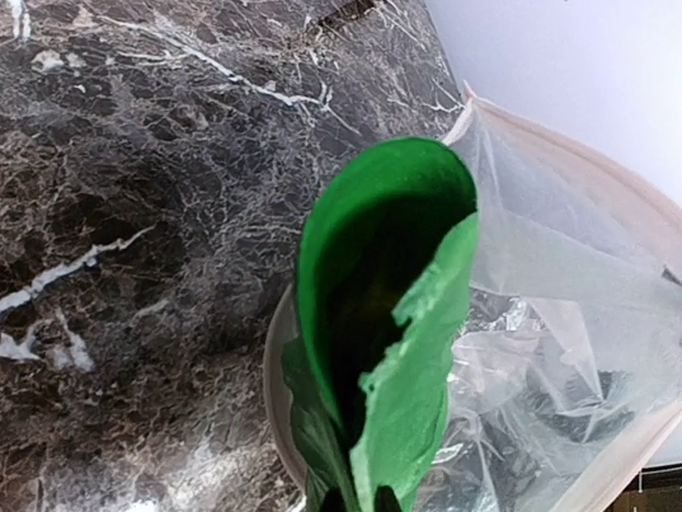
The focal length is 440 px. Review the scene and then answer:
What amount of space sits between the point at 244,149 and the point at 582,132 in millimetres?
596

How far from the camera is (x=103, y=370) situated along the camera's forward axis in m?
0.157

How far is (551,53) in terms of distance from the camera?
62.7 cm

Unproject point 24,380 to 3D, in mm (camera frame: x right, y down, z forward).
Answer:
(-119, 45, 129)

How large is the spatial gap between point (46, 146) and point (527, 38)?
0.744 meters

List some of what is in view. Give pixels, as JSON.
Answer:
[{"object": "leaf", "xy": [387, 259]}, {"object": "open bag", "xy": [565, 336]}]

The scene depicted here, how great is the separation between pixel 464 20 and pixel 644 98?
353mm

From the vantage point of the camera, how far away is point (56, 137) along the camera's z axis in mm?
160

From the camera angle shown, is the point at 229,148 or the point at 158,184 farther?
the point at 229,148

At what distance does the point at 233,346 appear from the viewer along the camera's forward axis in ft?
0.698

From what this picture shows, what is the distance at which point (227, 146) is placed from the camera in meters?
0.241

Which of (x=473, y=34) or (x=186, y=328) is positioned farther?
(x=473, y=34)

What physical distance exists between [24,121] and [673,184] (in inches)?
30.11

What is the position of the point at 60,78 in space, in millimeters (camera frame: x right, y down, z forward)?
(-132, -84, 164)

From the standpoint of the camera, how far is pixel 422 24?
0.604 metres

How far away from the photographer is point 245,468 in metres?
0.197

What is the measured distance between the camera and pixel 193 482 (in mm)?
173

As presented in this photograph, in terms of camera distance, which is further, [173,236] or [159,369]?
[173,236]
